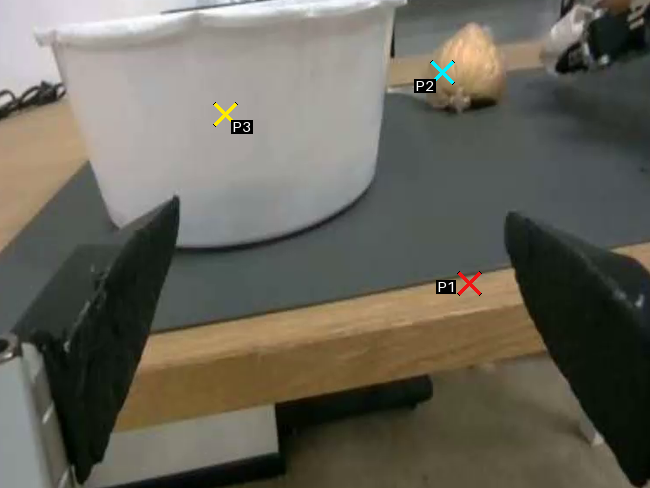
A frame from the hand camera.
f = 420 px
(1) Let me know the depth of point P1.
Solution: 8.0 in
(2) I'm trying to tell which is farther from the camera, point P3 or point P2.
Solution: Point P2
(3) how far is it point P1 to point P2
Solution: 10.2 in
